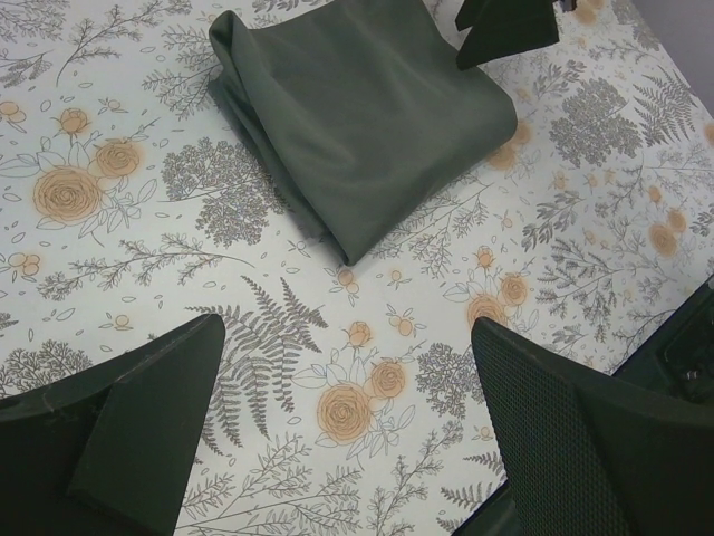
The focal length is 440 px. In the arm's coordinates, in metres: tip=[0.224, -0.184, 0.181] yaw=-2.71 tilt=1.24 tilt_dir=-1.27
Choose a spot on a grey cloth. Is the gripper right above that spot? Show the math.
Grey cloth: pixel (348, 95)
Where the gripper would land: (261, 373)
Gap right in the picture ≈ 0.048 m
Gap up in the picture ≈ 0.217 m
Picture right, in the arm's axes = (cos(yaw), sin(yaw)) = (cos(-2.71), sin(-2.71)) = (-0.908, -0.418)
Picture up, in the arm's axes = (-sin(yaw), cos(yaw)) = (0.418, -0.908)
Move = gap right * picture right + gap up * picture up = 0.048 * (-0.908, -0.418) + 0.217 * (0.418, -0.908) = (0.047, -0.217) m
New position = tip + move = (0.224, -0.184) + (0.047, -0.217) = (0.271, -0.401) m
Distance to move = sqrt(0.047^2 + (-0.217)^2) = 0.222 m
Lined up (within 0.02 m)? 0.222 >= 0.02, so no
